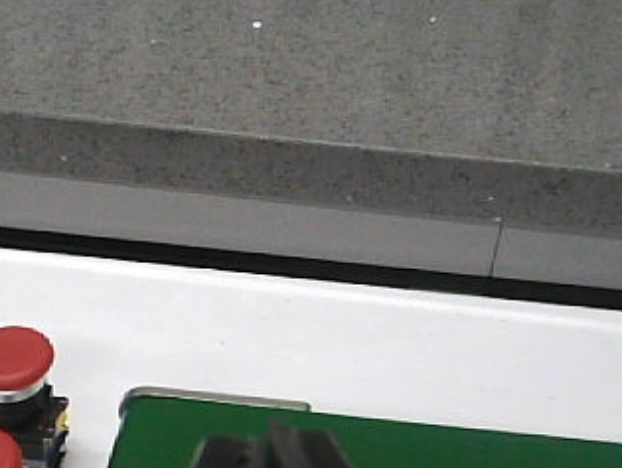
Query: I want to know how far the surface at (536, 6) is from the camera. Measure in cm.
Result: About 72 cm.
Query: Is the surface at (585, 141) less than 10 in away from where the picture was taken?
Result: No.
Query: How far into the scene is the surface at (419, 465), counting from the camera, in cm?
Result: Close to 38 cm.
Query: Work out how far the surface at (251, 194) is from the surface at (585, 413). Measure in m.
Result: Around 0.22 m.
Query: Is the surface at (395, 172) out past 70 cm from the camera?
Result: No.
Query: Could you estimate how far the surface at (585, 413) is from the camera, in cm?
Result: 51 cm or so.
